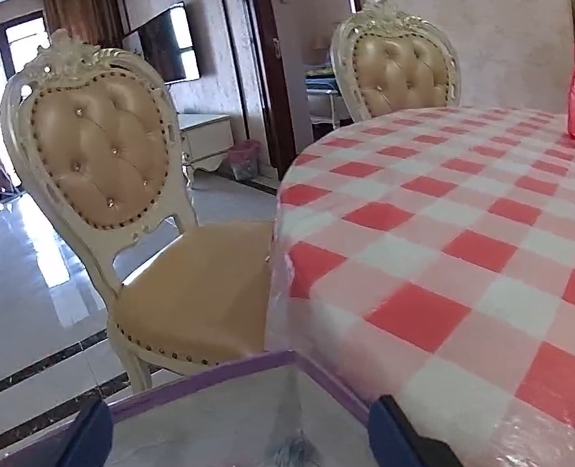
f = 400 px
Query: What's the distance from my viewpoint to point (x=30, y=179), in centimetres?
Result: about 70.5 centimetres
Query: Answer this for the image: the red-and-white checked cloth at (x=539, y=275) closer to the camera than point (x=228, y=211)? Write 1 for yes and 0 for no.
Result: 1
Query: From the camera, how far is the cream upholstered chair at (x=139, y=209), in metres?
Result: about 0.991 metres
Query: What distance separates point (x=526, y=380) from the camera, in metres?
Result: about 0.191 metres
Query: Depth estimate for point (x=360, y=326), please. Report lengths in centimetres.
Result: about 25.3 centimetres
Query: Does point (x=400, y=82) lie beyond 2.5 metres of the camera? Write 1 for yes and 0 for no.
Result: 0
